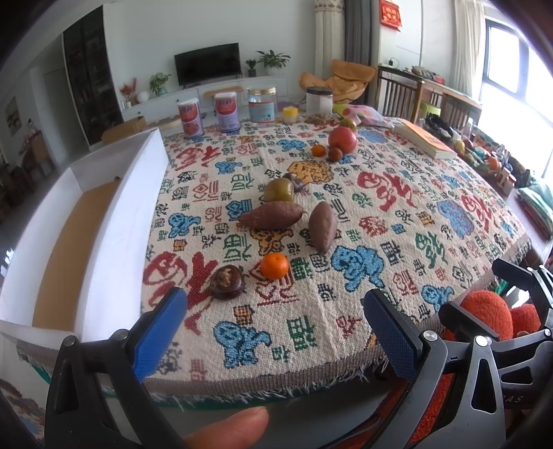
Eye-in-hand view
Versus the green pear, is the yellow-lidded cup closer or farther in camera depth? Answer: Farther
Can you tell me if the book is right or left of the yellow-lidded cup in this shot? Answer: Right
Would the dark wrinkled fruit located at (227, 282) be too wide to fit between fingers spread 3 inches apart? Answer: No
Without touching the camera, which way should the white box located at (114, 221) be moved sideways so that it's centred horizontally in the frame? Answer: Right
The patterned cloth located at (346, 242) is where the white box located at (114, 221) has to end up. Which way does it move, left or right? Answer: Right
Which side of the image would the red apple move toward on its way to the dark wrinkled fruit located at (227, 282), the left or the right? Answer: Left
